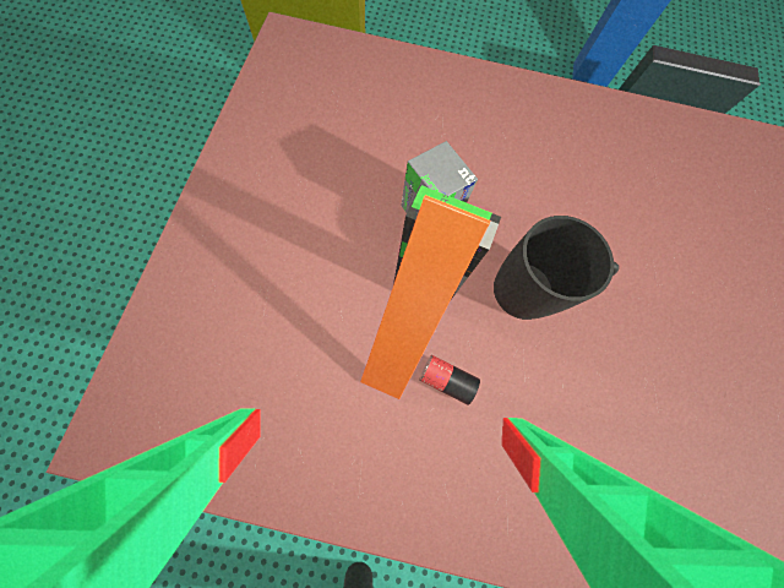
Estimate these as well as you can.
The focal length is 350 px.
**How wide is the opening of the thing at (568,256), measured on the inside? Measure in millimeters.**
Approximately 86 mm

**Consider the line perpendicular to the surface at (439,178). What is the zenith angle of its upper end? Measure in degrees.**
Approximately 0 deg

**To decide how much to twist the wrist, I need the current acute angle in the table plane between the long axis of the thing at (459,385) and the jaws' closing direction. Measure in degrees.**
Approximately 25 deg

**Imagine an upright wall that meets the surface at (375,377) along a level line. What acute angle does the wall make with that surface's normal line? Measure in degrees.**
Approximately 59 deg

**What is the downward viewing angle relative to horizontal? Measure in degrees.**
Approximately 72 deg

